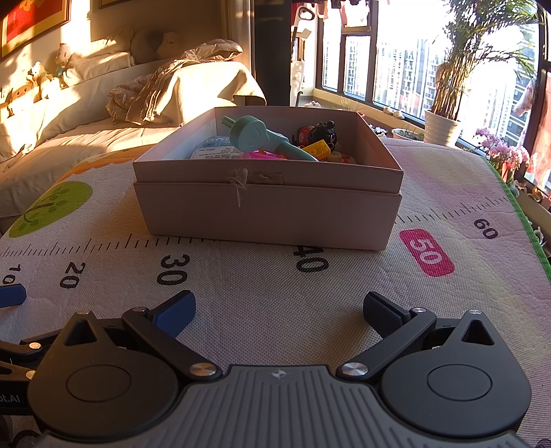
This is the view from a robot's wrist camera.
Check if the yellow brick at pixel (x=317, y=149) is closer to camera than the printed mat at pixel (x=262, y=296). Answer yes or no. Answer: No
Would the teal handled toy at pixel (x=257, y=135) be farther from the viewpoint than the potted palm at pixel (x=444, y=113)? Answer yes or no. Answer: No
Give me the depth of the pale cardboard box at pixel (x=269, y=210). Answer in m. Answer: 0.176 m
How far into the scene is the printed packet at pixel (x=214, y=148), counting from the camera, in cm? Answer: 24.1 cm
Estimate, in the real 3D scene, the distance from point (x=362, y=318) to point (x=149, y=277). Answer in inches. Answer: 5.9 in
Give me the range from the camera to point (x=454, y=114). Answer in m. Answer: 1.385 m
